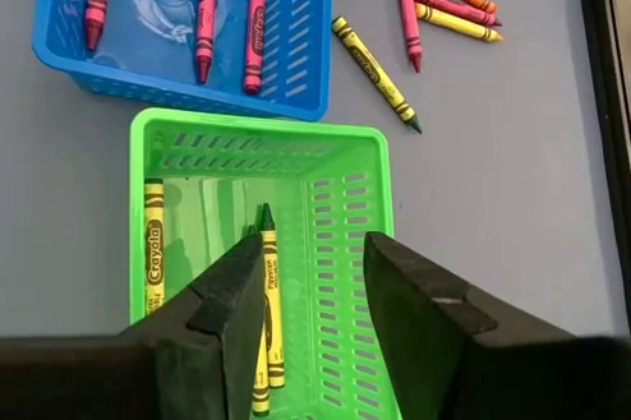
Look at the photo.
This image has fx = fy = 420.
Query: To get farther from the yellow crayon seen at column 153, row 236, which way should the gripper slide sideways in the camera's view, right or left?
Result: right
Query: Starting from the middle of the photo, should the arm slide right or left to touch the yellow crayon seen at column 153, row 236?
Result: left
